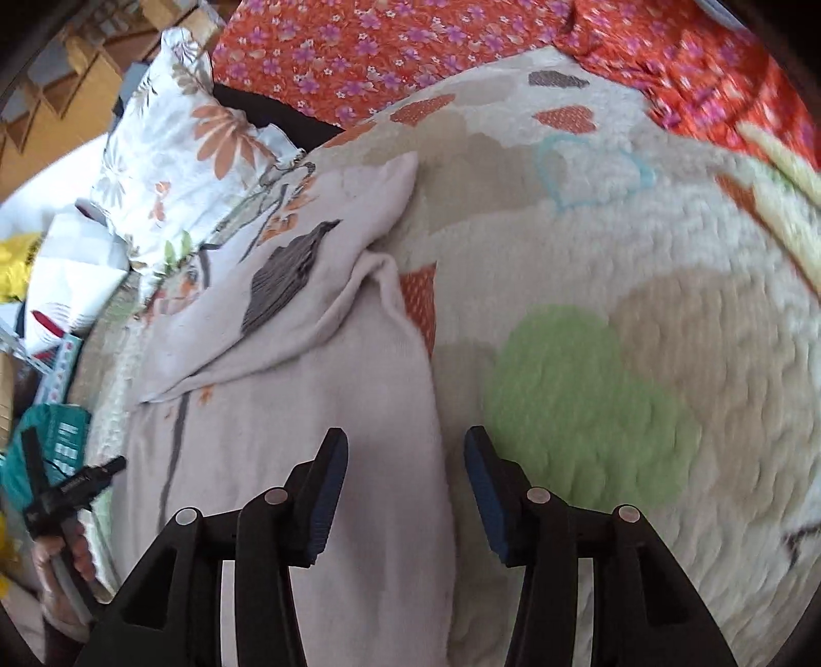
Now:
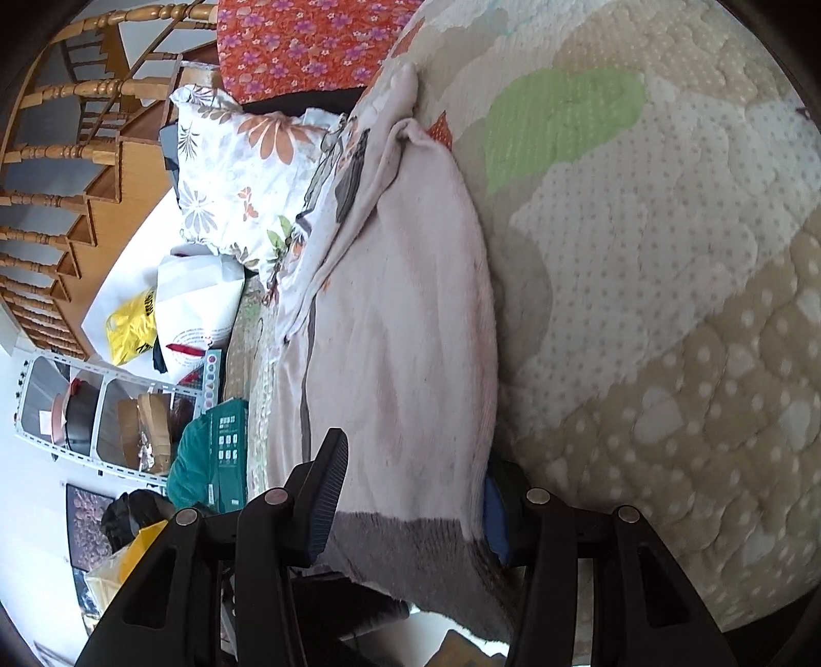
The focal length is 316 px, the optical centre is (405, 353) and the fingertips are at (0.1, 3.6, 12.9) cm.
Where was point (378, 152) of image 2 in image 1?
[333, 285]
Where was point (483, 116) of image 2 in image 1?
[497, 342]
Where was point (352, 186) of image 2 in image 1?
[278, 302]
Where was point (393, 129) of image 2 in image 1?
[364, 262]
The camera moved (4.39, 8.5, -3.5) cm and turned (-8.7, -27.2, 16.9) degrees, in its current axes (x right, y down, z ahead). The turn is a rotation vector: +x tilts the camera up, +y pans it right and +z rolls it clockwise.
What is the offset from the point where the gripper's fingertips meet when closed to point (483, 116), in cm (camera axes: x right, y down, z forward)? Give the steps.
In image 1: (497, 342)
Lens distortion: too large to triangulate
Estimated depth ≈ 12.9 cm
Right of the camera ≈ 4.1 cm
Down from the camera ≈ -12.6 cm
From the fingertips = (right, down, depth) - fingertips = (4.1, -12.6, 12.9) - (0.1, 3.6, 12.9) = (4.0, -16.2, 0.0) cm
Between the fingers? no
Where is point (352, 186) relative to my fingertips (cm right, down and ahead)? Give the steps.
In image 1: (278, 302)
Lens distortion: too large to triangulate
Estimated depth ≈ 24.1 cm
Right of the camera ≈ -4.6 cm
Down from the camera ≈ -14.3 cm
From the fingertips = (right, down, depth) - fingertips = (-4.6, -14.3, 24.1) - (0.1, 3.6, 12.9) = (-4.7, -17.9, 11.2) cm
Between the fingers? no
